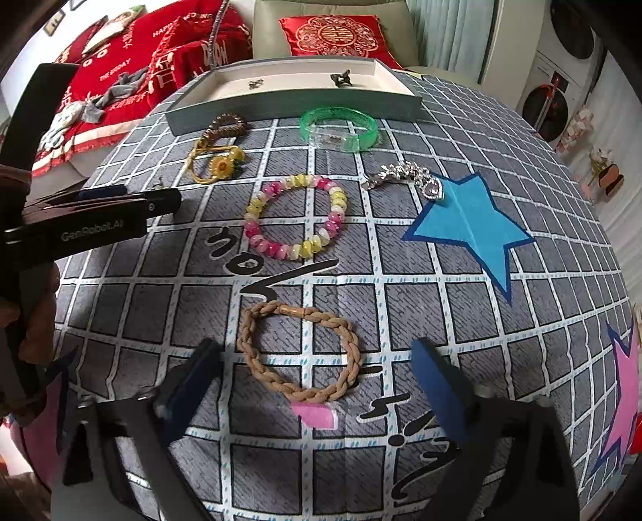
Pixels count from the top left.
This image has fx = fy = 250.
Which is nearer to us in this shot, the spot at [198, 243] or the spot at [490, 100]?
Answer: spot at [198, 243]
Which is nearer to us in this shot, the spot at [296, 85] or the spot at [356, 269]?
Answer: spot at [356, 269]
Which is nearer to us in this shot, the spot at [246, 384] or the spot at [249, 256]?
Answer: spot at [246, 384]
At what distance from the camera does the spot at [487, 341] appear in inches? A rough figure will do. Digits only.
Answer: 4
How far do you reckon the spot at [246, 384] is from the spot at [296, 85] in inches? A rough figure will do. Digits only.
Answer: 15
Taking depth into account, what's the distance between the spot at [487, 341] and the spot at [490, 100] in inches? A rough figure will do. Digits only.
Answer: 23
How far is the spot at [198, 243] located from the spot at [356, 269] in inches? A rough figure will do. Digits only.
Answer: 4
